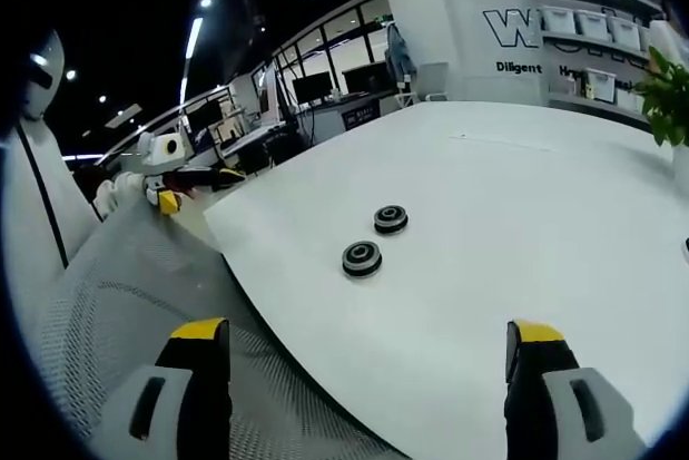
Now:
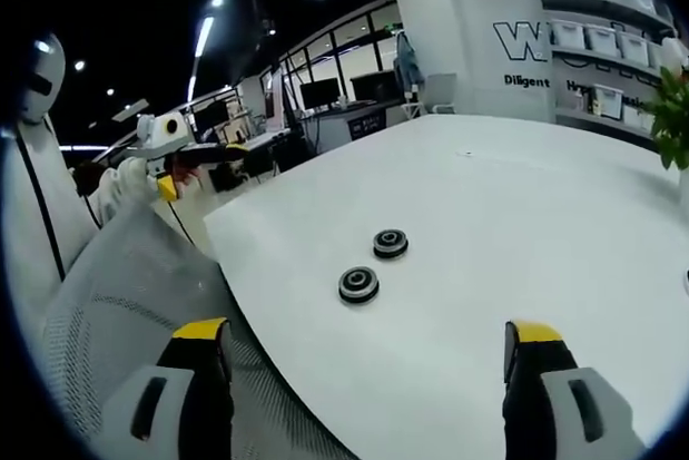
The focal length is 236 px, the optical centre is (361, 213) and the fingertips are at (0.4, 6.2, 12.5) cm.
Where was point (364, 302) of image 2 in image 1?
[368, 274]
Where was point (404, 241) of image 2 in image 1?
[404, 216]
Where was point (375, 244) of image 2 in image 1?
[376, 220]
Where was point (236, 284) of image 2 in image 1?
[240, 270]
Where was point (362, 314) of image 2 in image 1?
[366, 288]
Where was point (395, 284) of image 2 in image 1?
[397, 258]
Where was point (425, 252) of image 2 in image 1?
[425, 226]
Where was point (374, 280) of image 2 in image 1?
[377, 253]
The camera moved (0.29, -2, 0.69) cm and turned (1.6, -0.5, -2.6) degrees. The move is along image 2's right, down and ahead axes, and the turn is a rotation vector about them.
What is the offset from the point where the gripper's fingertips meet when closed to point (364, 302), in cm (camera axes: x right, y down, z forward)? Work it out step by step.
In image 1: (368, 274)
Lens distortion: too large to triangulate
Depth ≈ 23.3 cm
Right of the camera ≈ 0.3 cm
Down from the camera ≈ 9.2 cm
Offset = (right, down, depth) - fingertips = (0.3, 9.2, 23.3) - (0.4, 6.2, 12.5) = (-0.1, 3.0, 10.8) cm
Between the fingers? no
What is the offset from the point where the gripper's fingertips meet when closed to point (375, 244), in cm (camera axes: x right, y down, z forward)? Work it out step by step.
In image 1: (376, 220)
Lens distortion: small
Without the rotation = (376, 220) rotated by (-1.6, 0.5, 2.6) degrees = (378, 227)
Disparity in y = 227 - 244 = -17 px
Pixels from centre = 227 - 213 = 14 px
Depth = (focal length × move down - pixels from centre × move ahead) / disparity = (236 × (-2) - 14 × 0.69) / (-17) = (-472 - 9.66) / (-17) = -481.66 / (-17) = 28.3 cm
Right of the camera = (x - centre x) × depth / focal length = (375 - 361) × 28.3 / 236 = 1.7 cm
Down from the camera = (y - centre y) × depth / focal length = (244 - 213) × 28.3 / 236 = 3.7 cm
Offset = (right, down, depth) - fingertips = (1.7, 3.7, 28.3) - (0.4, 6.2, 12.5) = (1.3, -2.5, 15.8) cm
Between the fingers? no
